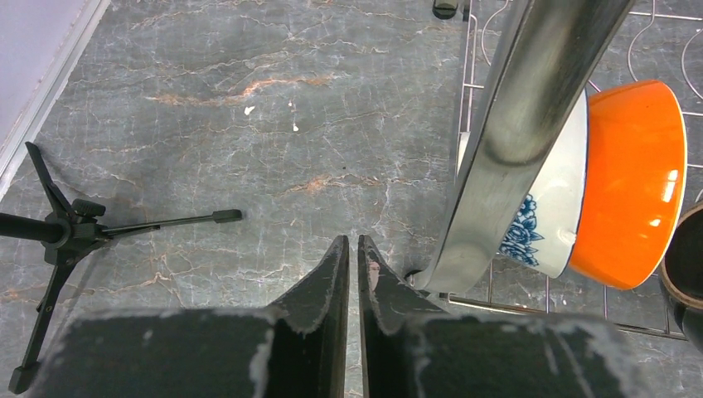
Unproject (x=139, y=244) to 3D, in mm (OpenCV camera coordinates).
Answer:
(-185, 38, 302)

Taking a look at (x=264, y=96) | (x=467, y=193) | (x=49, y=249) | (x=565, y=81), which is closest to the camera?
(x=565, y=81)

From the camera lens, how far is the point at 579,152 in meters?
0.155

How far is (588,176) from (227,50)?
0.322m

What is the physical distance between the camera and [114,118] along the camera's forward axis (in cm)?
33.1

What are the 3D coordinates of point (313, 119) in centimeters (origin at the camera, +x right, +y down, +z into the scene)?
(-3.9, -7.2, 32.3)

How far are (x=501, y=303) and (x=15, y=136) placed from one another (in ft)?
1.501

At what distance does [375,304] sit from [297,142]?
25.6cm

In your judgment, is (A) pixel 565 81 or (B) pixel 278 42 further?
(B) pixel 278 42

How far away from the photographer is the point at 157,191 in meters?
0.313

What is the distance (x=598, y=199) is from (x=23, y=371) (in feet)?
1.303

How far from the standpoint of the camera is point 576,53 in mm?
75

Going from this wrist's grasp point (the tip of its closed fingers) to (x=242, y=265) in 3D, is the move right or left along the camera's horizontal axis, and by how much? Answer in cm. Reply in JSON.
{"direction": "left", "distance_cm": 9.2}

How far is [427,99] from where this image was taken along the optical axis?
12.72 inches

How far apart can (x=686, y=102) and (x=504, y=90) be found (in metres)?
0.347

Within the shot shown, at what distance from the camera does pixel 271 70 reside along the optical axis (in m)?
0.336

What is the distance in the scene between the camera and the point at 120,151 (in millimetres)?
323

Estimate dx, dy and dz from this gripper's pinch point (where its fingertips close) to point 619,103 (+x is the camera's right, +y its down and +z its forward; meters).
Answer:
(0.131, -0.066, 0.024)

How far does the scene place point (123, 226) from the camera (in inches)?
10.88

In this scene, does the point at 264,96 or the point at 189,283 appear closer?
the point at 189,283

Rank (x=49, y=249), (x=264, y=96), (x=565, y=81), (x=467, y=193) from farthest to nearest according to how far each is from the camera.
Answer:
(x=264, y=96)
(x=49, y=249)
(x=467, y=193)
(x=565, y=81)

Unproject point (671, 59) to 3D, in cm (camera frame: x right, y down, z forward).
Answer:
(28.5, -12.8, 32.2)

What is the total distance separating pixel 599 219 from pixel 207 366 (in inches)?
7.36

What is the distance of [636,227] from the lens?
16.3 cm

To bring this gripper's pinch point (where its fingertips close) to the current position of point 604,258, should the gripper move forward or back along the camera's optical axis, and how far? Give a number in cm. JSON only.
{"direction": "forward", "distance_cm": 2.5}

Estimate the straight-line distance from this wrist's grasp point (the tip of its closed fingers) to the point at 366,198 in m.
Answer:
0.156

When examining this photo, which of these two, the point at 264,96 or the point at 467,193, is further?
the point at 264,96
